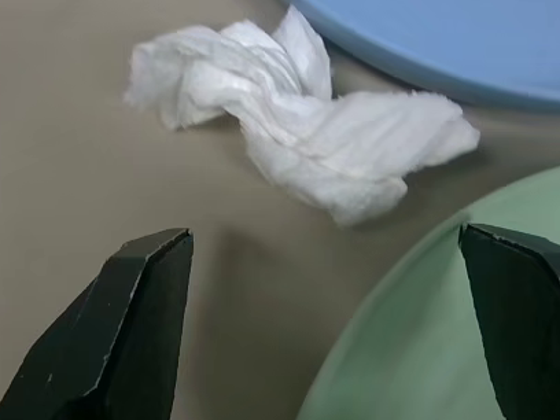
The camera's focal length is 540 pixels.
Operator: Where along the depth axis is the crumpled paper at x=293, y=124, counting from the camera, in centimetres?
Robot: 11.5 centimetres
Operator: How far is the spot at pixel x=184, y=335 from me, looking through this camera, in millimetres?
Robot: 114 millimetres
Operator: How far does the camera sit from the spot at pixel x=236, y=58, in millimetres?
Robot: 117 millimetres
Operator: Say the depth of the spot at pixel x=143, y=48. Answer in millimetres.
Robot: 115 millimetres
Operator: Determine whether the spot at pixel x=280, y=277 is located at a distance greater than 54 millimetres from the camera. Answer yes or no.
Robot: yes
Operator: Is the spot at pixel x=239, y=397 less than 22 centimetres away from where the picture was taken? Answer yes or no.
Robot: yes
